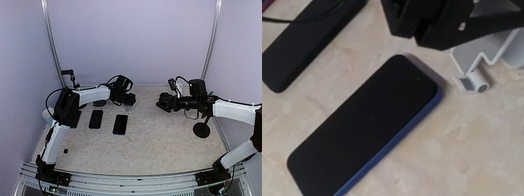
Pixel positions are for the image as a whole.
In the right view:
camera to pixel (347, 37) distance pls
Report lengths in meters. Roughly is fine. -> 0.45 m or so.
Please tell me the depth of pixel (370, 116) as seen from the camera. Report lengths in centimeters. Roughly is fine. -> Maybe 37 cm.
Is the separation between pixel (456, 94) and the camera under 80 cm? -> Yes.
